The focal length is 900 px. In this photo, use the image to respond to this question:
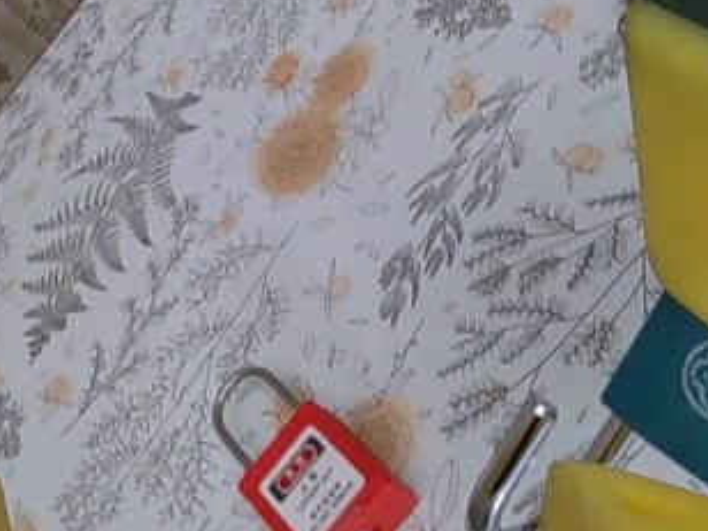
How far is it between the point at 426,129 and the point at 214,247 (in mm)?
106

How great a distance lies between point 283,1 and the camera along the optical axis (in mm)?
454

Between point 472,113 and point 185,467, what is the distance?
0.175 m

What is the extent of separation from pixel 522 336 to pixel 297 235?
4.38 inches

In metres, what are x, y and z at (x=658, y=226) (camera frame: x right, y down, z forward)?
(0.034, -0.005, 0.105)

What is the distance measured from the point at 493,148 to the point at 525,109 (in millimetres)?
19

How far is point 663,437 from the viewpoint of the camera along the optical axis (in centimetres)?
11.5

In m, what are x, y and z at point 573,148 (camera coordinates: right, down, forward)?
(0.076, -0.042, 0.321)

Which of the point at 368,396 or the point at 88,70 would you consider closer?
the point at 368,396

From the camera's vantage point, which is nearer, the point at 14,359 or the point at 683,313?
the point at 683,313

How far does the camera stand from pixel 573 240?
11.97 inches

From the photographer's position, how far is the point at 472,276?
31.7 cm

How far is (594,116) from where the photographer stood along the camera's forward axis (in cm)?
32.2

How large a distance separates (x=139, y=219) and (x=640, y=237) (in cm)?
23.9

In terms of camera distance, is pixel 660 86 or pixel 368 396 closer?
pixel 660 86

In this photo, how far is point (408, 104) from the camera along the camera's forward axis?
0.373 metres

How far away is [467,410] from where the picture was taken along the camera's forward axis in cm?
29.5

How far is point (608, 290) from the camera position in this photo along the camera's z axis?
29.0 centimetres

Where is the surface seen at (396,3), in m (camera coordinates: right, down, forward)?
(0.019, -0.120, 0.406)

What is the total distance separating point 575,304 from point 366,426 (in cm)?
8.0

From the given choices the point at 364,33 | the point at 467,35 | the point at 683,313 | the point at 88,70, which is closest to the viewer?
the point at 683,313

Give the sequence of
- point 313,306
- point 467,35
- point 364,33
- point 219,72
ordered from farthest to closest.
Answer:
point 219,72, point 364,33, point 467,35, point 313,306

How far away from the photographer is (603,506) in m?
0.083
